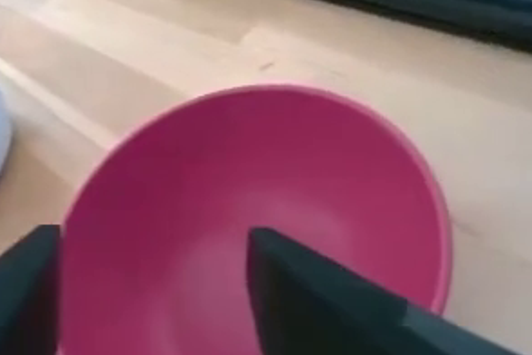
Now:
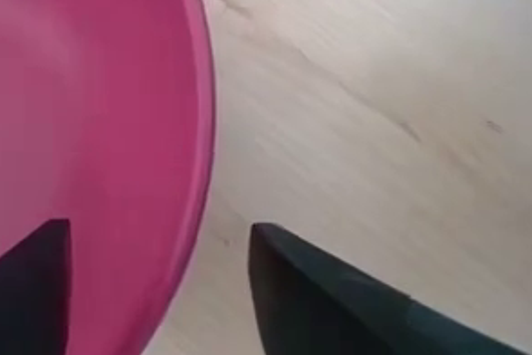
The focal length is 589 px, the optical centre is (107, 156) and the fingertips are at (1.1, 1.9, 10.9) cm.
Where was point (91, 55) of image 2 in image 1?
[358, 231]
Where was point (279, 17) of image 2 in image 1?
[504, 239]
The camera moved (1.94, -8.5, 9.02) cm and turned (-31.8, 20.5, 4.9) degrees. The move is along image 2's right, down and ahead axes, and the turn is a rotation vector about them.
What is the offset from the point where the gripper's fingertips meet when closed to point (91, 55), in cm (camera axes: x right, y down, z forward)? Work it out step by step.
In image 1: (358, 231)
Lens distortion: small
With the camera's turn undone = (358, 231) rotated by (31.8, -20.5, -4.9) degrees = (132, -122)
Parallax in y = -122 - 55 = -177 px
Pixels from centre = -122 - 156 = -278 px
Depth = (focal length * move down - pixels from centre * move ahead) / parallax = (589 * (-8.5) - (-278) * 9.02) / (-177) = (-5006.5 - (-2507.56)) / (-177) = -2498.94 / (-177) = 14.1 cm
Right of the camera = (x - centre x) * depth / focal length = (91 - 107) * 14.1 / 589 = -0.4 cm
Down from the camera = (y - centre y) * depth / focal length = (55 - 156) * 14.1 / 589 = -2.4 cm
Offset = (right, down, depth) - fingertips = (-0.4, -2.4, 14.1) - (1.1, 1.9, 10.9) = (-1.5, -4.3, 3.2) cm
Would closing now pinch that exact spot? no
